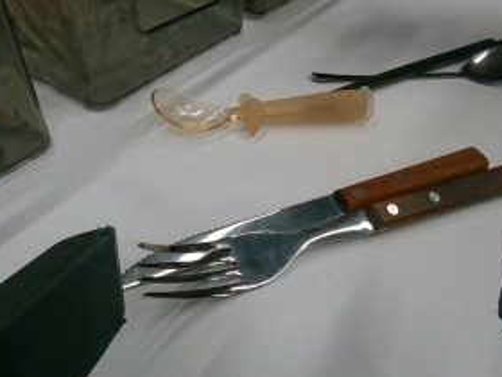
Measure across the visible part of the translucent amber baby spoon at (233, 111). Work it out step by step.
Physical size: about 12.6 cm
Opposite edges: (158, 112), (372, 110)
Apparent size = sqrt((372 - 158)^2 + (112 - 110)^2) = 214 px
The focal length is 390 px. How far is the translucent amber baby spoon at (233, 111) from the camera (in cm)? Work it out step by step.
Depth = focal length * physical size / apparent size = 390 * 12.6 / 214 = 23.0 cm
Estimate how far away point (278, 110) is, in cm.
22.3
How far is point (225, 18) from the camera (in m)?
0.28
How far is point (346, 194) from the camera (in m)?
0.18
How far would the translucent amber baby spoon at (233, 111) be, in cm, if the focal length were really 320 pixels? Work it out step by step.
Depth = focal length * physical size / apparent size = 320 * 12.6 / 214 = 18.8 cm
